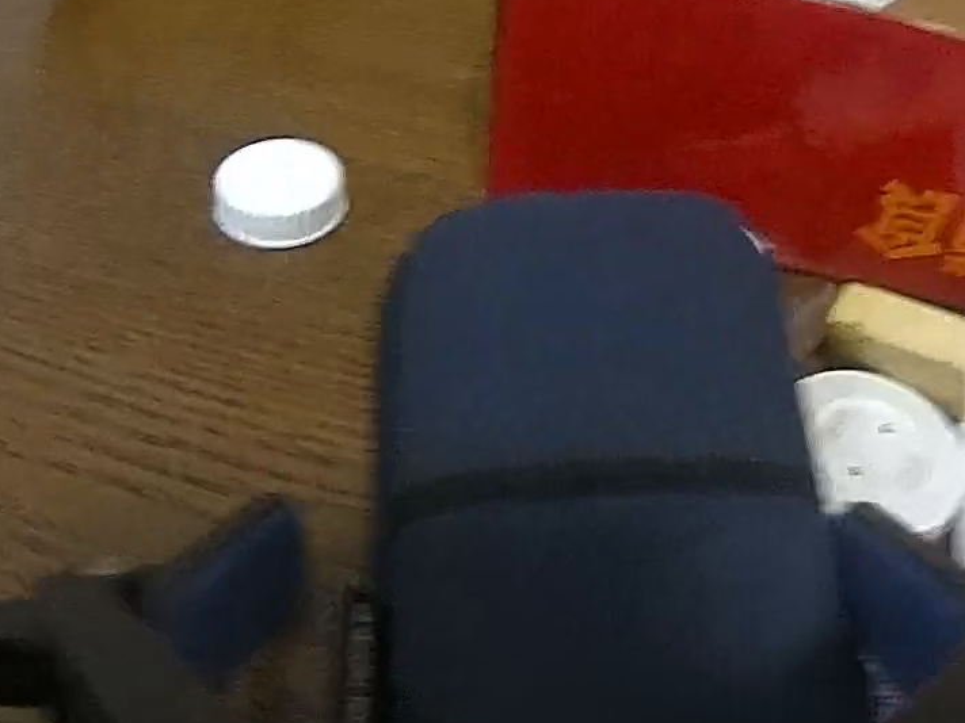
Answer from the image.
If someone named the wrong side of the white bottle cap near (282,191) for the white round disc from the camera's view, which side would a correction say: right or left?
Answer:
right
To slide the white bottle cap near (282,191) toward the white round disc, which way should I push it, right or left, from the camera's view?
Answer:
right
